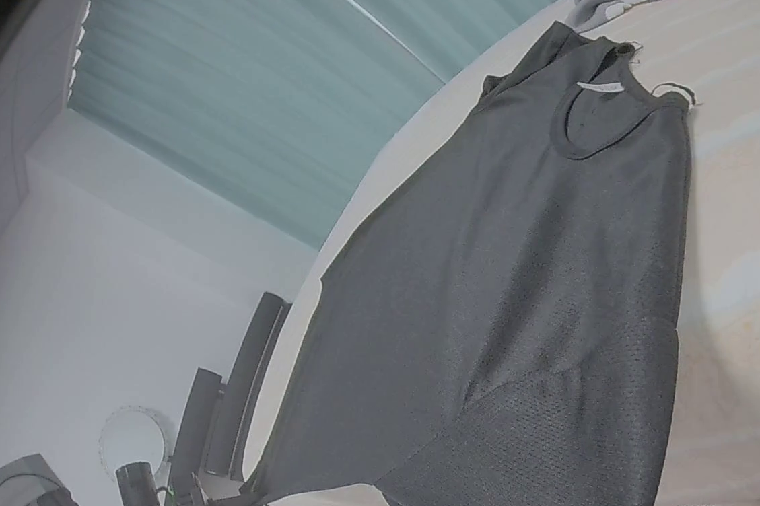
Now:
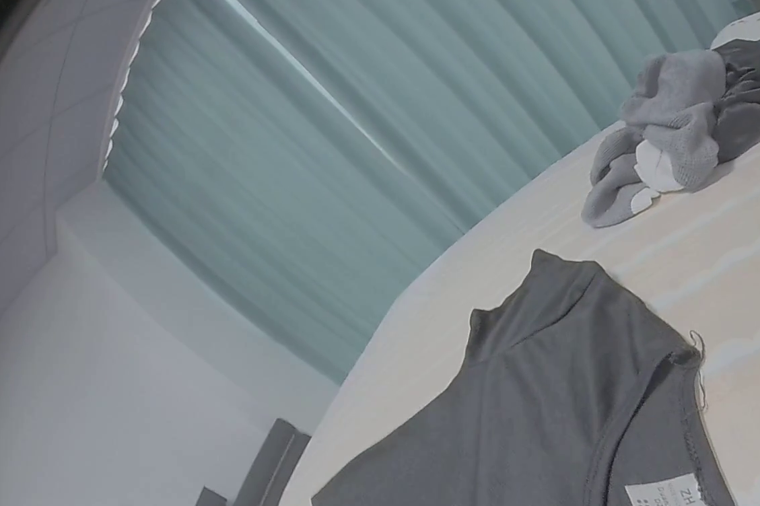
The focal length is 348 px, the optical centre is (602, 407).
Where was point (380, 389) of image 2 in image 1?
[374, 203]
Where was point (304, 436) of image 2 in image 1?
[290, 305]
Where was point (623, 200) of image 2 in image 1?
[600, 12]
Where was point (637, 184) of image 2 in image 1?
[613, 0]
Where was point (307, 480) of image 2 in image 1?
[306, 306]
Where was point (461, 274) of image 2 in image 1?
[450, 102]
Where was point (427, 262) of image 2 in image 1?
[410, 116]
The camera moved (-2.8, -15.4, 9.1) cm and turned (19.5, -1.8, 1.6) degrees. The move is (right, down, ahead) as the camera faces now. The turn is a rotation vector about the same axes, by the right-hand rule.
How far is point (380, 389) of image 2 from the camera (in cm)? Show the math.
Same point in image 1: (374, 203)
Lens distortion: too large to triangulate
Depth ≈ 60.4 cm
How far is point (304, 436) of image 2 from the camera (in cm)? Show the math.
Same point in image 1: (290, 305)
Lens distortion: too large to triangulate
Depth ≈ 183.6 cm
